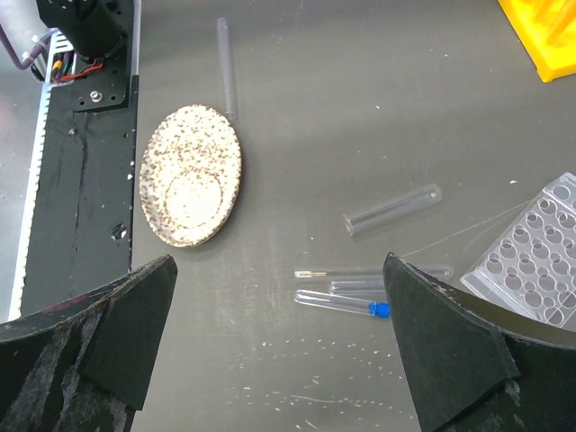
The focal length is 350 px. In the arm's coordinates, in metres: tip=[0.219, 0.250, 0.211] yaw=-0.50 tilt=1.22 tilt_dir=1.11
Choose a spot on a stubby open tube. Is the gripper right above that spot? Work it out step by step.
Stubby open tube: pixel (393, 209)
Spot straight below the gripper: (298, 310)
Error right in the picture ≈ 0.097 m
Error up in the picture ≈ 0.100 m
Picture right, in the arm's axes = (cos(yaw), sin(yaw)) = (cos(-0.50), sin(-0.50)) = (0.878, -0.479)
Picture up, in the arm's axes = (-sin(yaw), cos(yaw)) = (0.479, 0.878)
Move = error right × picture right + error up × picture up = 0.097 × (0.878, -0.479) + 0.100 × (0.479, 0.878) = (0.133, 0.041) m
New position = tip + move = (0.219, 0.250) + (0.133, 0.041) = (0.352, 0.291) m
Distance to move = √(0.133² + 0.041²) = 0.139 m
Lined up (within 0.02 m)? 0.139 ≥ 0.02, so no
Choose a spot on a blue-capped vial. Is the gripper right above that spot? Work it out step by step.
Blue-capped vial: pixel (342, 304)
Spot straight below the gripper: (298, 310)
Error right in the picture ≈ 0.041 m
Error up in the picture ≈ 0.006 m
Picture right, in the arm's axes = (cos(yaw), sin(yaw)) = (cos(-0.50), sin(-0.50)) = (0.878, -0.479)
Picture up, in the arm's axes = (-sin(yaw), cos(yaw)) = (0.479, 0.878)
Move = error right × picture right + error up × picture up = 0.041 × (0.878, -0.479) + 0.006 × (0.479, 0.878) = (0.039, -0.014) m
New position = tip + move = (0.219, 0.250) + (0.039, -0.014) = (0.258, 0.236) m
Distance to move = √(0.039² + (-0.014)²) = 0.041 m
Lined up (within 0.02 m)? 0.041 ≥ 0.02, so no
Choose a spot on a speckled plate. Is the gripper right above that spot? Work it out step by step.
Speckled plate: pixel (190, 175)
Spot straight below the gripper: (298, 310)
Error right in the picture ≈ -0.118 m
Error up in the picture ≈ 0.143 m
Picture right, in the arm's axes = (cos(yaw), sin(yaw)) = (cos(-0.50), sin(-0.50)) = (0.878, -0.479)
Picture up, in the arm's axes = (-sin(yaw), cos(yaw)) = (0.479, 0.878)
Move = error right × picture right + error up × picture up = -0.118 × (0.878, -0.479) + 0.143 × (0.479, 0.878) = (-0.035, 0.182) m
New position = tip + move = (0.219, 0.250) + (-0.035, 0.182) = (0.184, 0.432) m
Distance to move = √((-0.035)² + 0.182²) = 0.185 m
Lined up (within 0.02 m)? 0.185 ≥ 0.02, so no
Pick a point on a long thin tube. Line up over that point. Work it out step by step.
Long thin tube: pixel (225, 67)
Spot straight below the gripper: (298, 310)
Error right in the picture ≈ -0.090 m
Error up in the picture ≈ 0.292 m
Picture right, in the arm's axes = (cos(yaw), sin(yaw)) = (cos(-0.50), sin(-0.50)) = (0.878, -0.479)
Picture up, in the arm's axes = (-sin(yaw), cos(yaw)) = (0.479, 0.878)
Move = error right × picture right + error up × picture up = -0.090 × (0.878, -0.479) + 0.292 × (0.479, 0.878) = (0.061, 0.299) m
New position = tip + move = (0.219, 0.250) + (0.061, 0.299) = (0.280, 0.549) m
Distance to move = √(0.061² + 0.299²) = 0.305 m
Lined up already (within 0.02 m)? 0.305 ≥ 0.02, so no
